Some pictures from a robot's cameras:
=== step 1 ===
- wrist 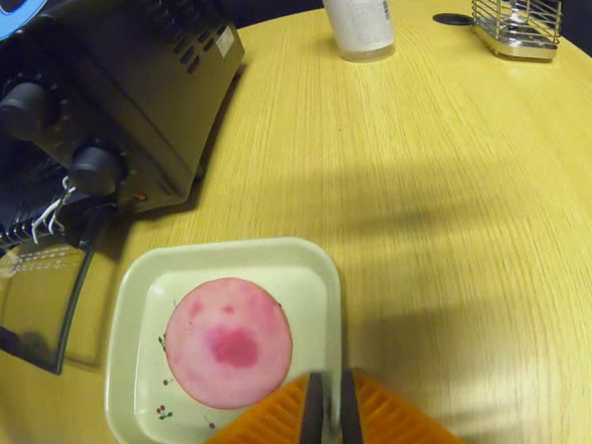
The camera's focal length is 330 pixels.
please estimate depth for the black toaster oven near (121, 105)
6.1 inches
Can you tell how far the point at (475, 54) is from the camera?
9.9 inches
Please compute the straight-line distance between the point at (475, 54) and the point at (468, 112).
4.7 inches
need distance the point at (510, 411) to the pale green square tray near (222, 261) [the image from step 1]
7.2 inches
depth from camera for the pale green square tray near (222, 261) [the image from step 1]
7.7 inches
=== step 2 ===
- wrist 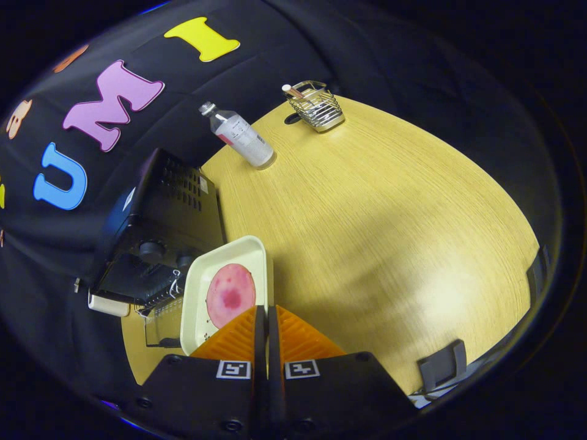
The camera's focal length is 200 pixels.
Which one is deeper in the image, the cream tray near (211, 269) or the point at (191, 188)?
the point at (191, 188)
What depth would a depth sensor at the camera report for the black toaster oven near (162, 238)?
8.6 inches
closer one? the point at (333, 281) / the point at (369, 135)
the point at (333, 281)
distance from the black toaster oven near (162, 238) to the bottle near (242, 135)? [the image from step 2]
9.7 inches
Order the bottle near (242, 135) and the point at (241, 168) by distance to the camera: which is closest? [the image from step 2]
the bottle near (242, 135)
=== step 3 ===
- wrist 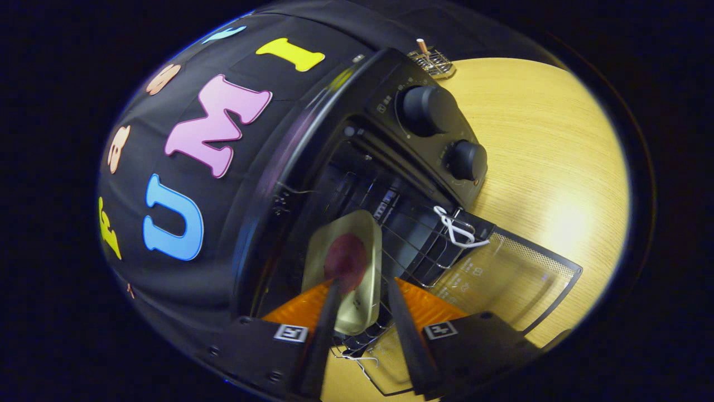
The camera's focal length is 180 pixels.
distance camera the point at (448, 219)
5.6 inches
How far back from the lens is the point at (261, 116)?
18.0 inches
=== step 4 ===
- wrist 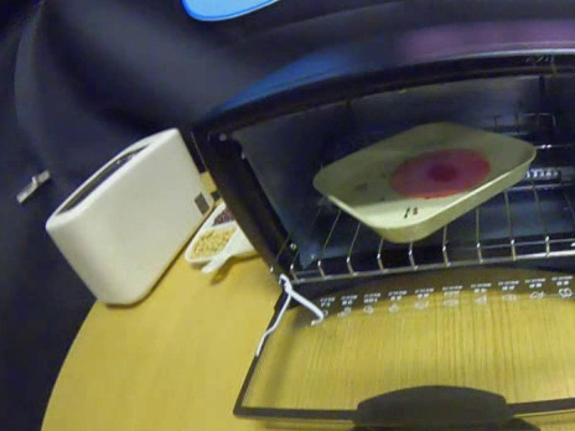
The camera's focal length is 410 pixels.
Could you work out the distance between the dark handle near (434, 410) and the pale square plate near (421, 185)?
6.5 inches
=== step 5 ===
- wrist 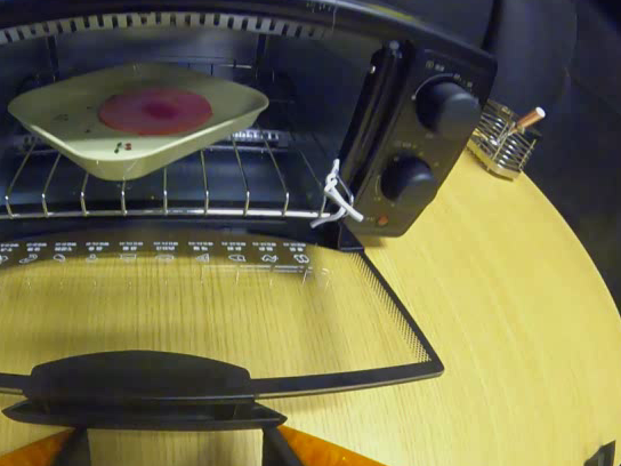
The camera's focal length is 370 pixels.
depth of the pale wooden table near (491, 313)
11.7 inches
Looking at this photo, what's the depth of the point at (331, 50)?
8.8 inches
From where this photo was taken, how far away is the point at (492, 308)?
11.8 inches
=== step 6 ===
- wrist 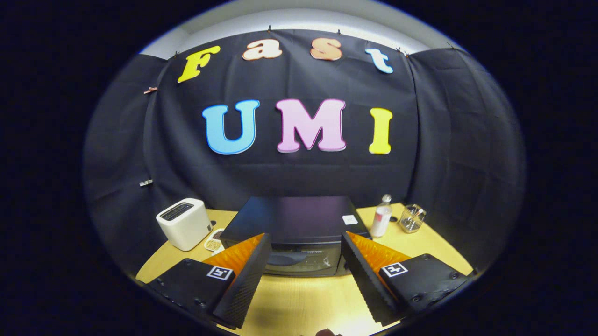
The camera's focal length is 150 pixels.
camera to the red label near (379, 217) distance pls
18.2 inches
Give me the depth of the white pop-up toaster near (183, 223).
14.6 inches
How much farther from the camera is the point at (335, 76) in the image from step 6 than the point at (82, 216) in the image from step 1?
17.2 inches
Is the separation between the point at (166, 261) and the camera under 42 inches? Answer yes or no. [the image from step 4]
yes
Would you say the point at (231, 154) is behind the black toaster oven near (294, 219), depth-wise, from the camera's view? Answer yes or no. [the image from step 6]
yes
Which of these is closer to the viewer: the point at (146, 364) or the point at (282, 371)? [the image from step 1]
the point at (282, 371)
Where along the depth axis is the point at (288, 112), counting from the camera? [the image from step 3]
19.7 inches
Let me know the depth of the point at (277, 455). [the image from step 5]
4.5 inches
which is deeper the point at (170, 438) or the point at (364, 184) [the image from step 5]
the point at (364, 184)
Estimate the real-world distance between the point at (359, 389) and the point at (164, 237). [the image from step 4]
14.4 inches
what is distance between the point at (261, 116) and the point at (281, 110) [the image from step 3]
2.9 inches
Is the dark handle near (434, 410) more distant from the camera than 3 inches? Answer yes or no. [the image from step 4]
yes
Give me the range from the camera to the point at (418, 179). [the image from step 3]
4.8 inches
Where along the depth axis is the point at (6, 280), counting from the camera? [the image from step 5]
7.2 inches
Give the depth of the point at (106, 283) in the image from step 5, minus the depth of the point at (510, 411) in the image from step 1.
4.1 inches
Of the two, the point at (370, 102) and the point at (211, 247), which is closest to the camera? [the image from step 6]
the point at (211, 247)
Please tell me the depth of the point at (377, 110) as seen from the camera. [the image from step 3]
3.1 inches
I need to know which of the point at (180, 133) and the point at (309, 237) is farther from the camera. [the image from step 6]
the point at (180, 133)
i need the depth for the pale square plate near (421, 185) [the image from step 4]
10.3 inches
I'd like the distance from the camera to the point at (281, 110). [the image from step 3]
19.1 inches
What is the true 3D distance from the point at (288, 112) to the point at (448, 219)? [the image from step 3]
24.1 inches
